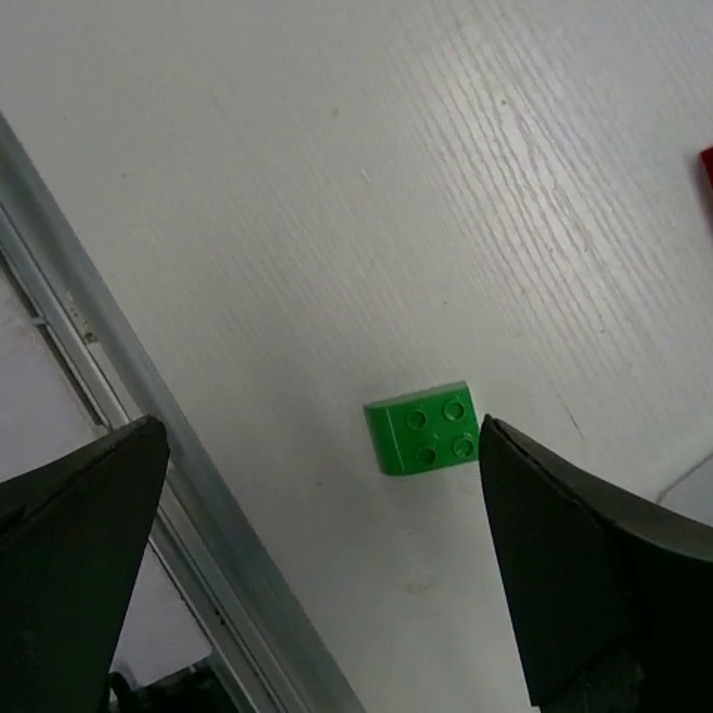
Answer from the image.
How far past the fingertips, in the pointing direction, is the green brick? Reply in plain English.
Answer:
Roughly 5.2 centimetres.
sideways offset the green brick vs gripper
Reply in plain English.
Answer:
That's 3.9 centimetres to the right.
